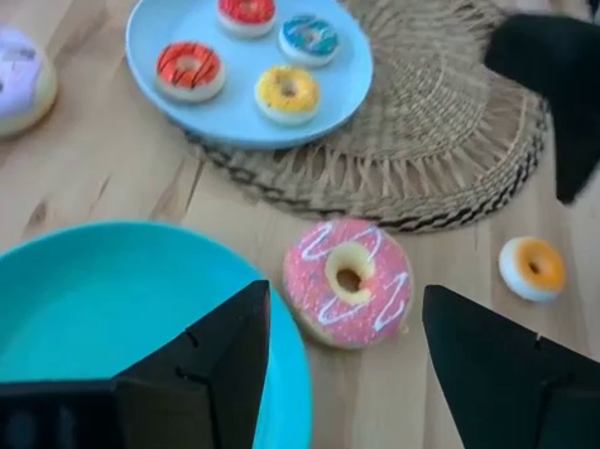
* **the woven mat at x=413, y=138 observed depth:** 34.2 cm
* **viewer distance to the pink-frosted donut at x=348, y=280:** 26.8 cm
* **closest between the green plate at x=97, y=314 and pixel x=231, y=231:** the green plate at x=97, y=314
